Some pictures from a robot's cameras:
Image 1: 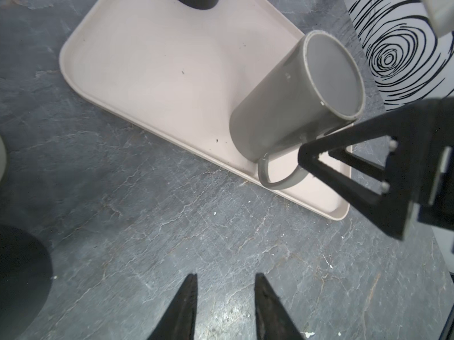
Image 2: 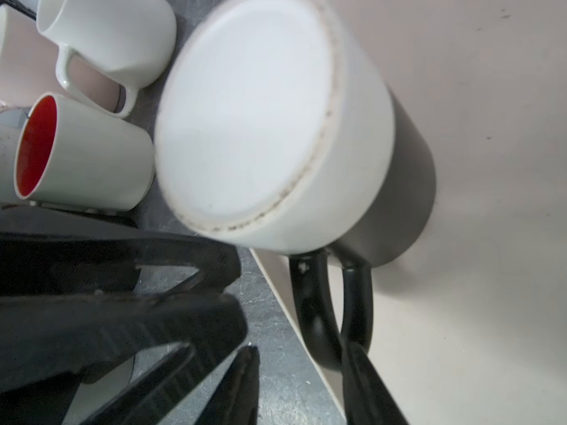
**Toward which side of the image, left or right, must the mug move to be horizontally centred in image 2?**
right

